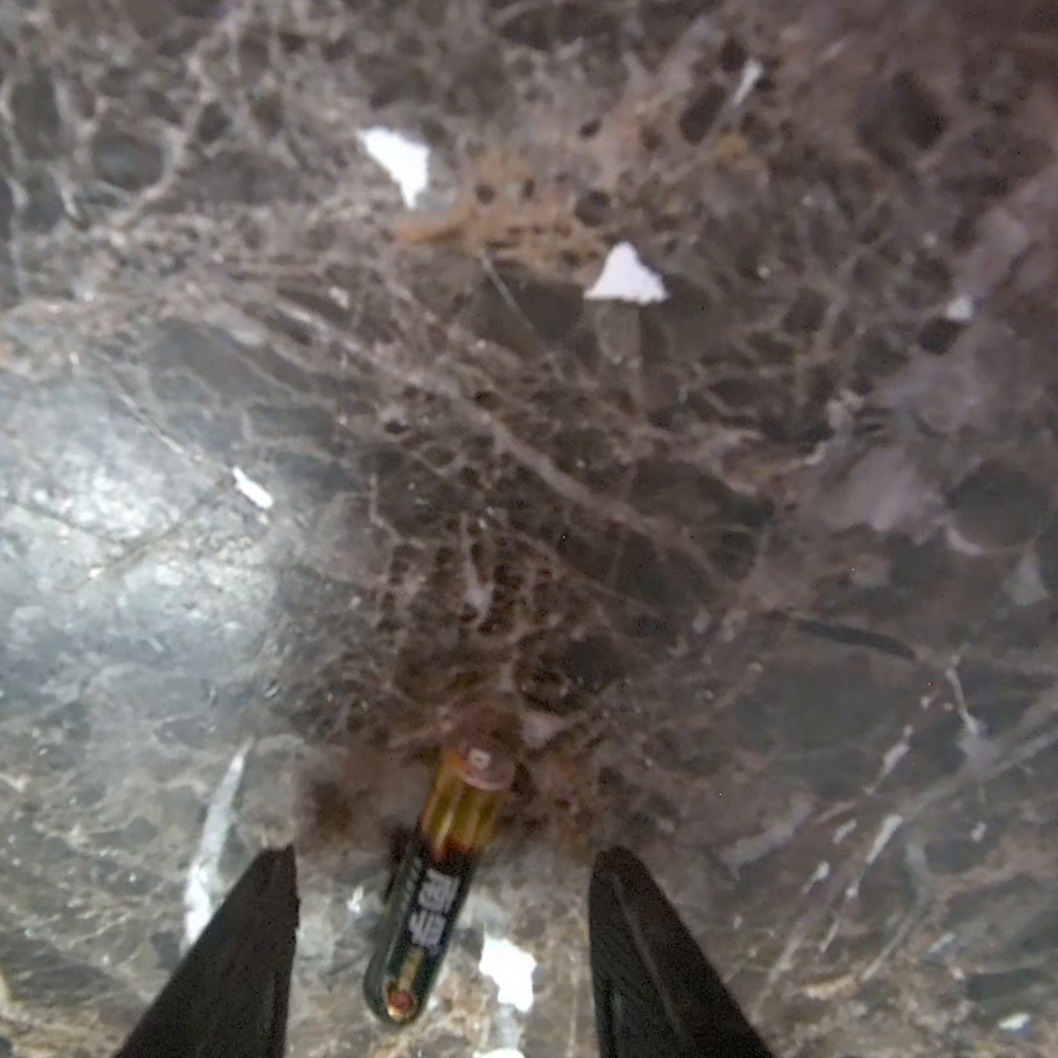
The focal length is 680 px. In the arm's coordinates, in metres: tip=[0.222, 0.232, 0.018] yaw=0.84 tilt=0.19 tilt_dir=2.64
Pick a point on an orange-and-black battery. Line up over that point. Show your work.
Orange-and-black battery: pixel (477, 772)
Going straight down, the gripper lands at: (432, 866)
Gap right in the picture ≈ 0.006 m
Gap up in the picture ≈ 0.012 m
Picture right, in the arm's axes = (cos(yaw), sin(yaw)) = (cos(0.84), sin(0.84)) = (0.667, 0.745)
Picture up, in the arm's axes = (-sin(yaw), cos(yaw)) = (-0.745, 0.667)
Move = gap right * picture right + gap up * picture up = 0.006 * (0.667, 0.745) + 0.012 * (-0.745, 0.667) = (-0.005, 0.012) m
New position = tip + move = (0.222, 0.232) + (-0.005, 0.012) = (0.217, 0.244) m
Length of the move = sqrt((-0.005)^2 + 0.012^2) = 0.013 m
Lined up to begin with (within 0.02 m)? 0.013 < 0.02, so yes
